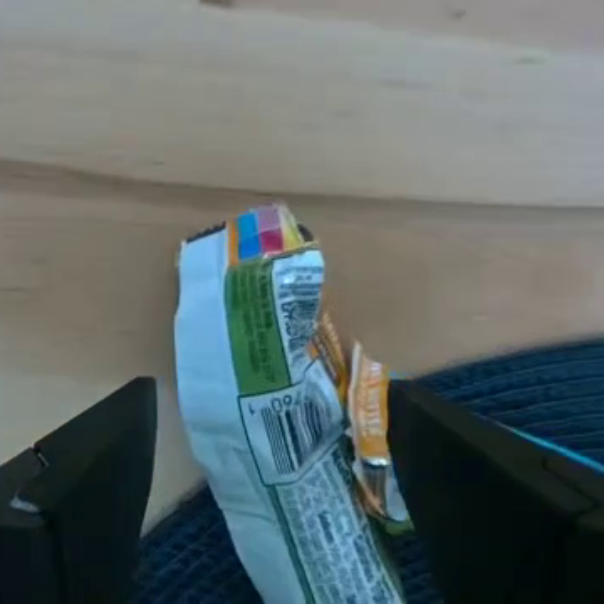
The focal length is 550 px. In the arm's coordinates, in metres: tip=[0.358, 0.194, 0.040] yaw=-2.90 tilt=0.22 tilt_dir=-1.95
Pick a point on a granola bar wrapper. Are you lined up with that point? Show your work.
Granola bar wrapper: at (269, 403)
Where the gripper would land: (273, 401)
Offset right in the image ≈ -0.001 m
Offset up in the image ≈ 0.000 m
Image right, in the arm's axes = (cos(yaw), sin(yaw)) = (cos(-2.90), sin(-2.90)) = (-0.971, -0.239)
Image up, in the arm's axes = (-sin(yaw), cos(yaw)) = (0.239, -0.971)
Move = offset right × image right + offset up × image up = -0.001 × (-0.971, -0.239) + 0.000 × (0.239, -0.971) = (0.001, 0.000) m
New position = tip + move = (0.358, 0.194) + (0.001, 0.000) = (0.359, 0.194) m
Distance to move = √(0.001² + 0.000²) = 0.001 m
Lined up (within 0.02 m)? 0.001 < 0.02, so yes
